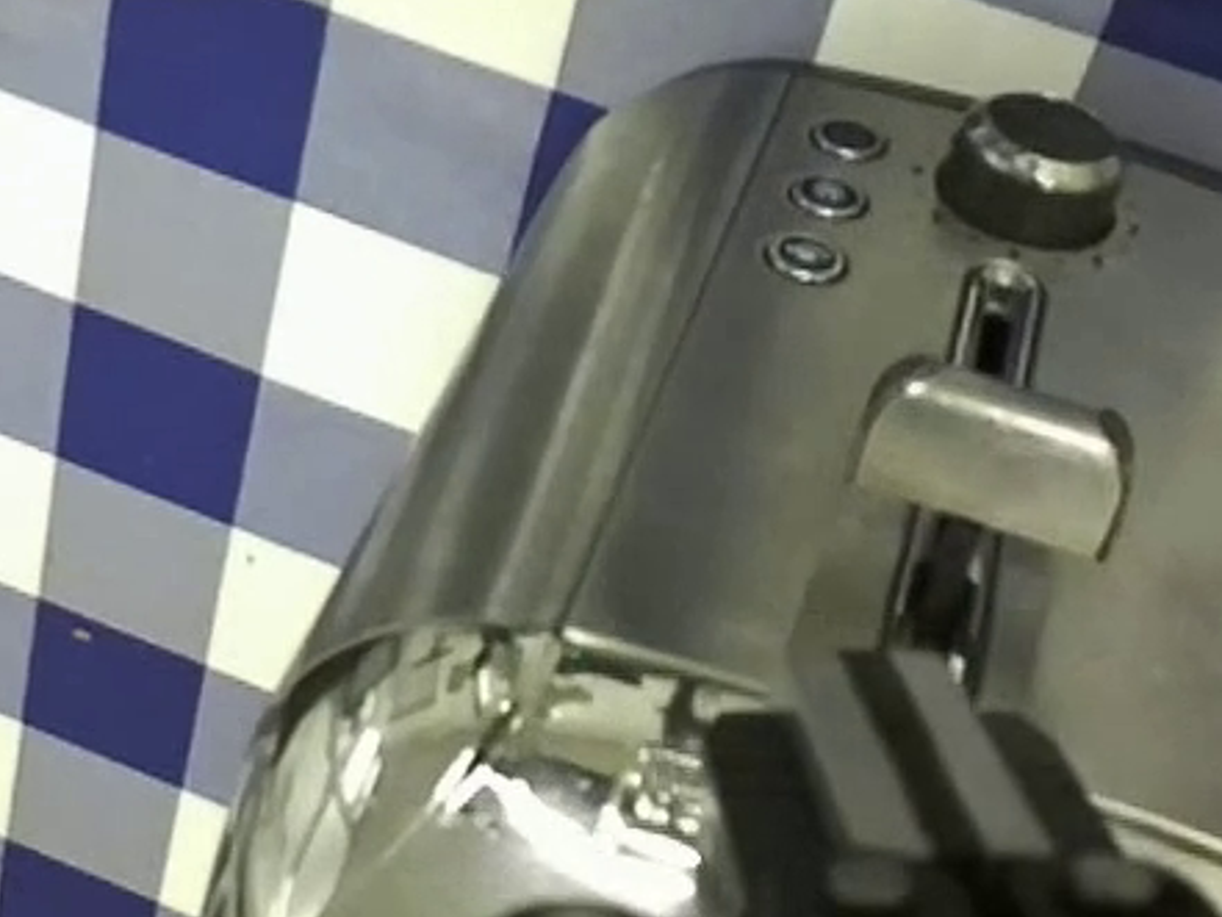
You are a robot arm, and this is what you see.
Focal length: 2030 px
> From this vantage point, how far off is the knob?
29.9 cm
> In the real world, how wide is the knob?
2.5 cm
